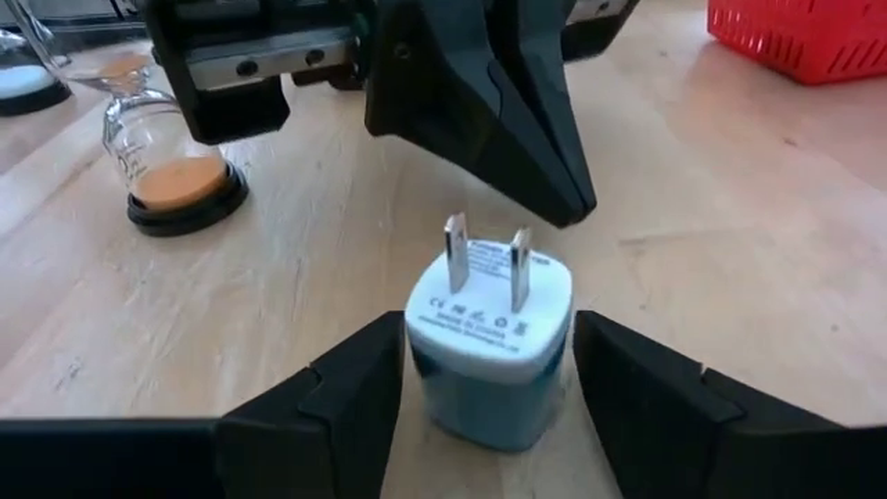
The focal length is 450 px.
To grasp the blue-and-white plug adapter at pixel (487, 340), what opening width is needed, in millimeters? 31 millimetres
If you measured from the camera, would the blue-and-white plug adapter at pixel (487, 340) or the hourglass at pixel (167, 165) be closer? the blue-and-white plug adapter
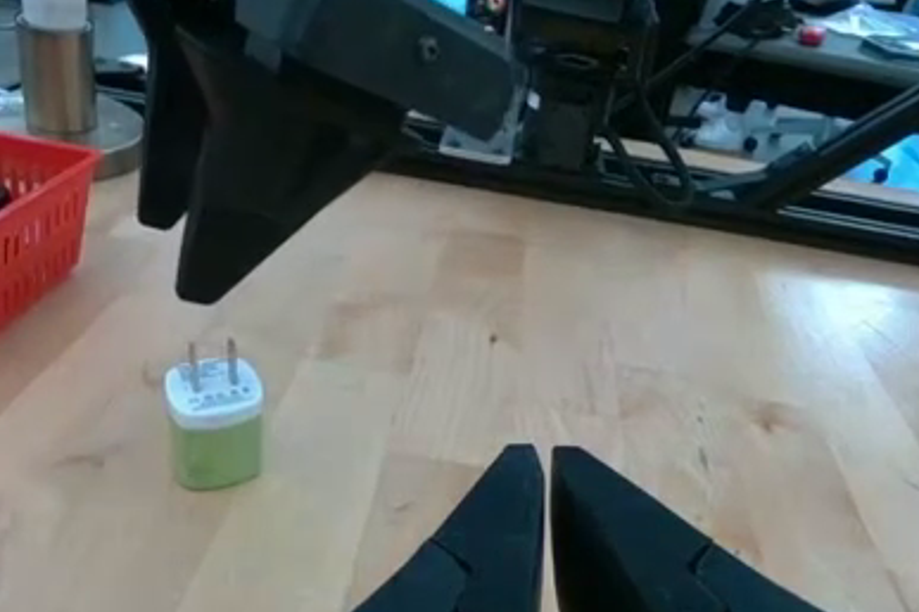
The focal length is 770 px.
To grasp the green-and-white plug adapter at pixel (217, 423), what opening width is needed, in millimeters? 29 millimetres
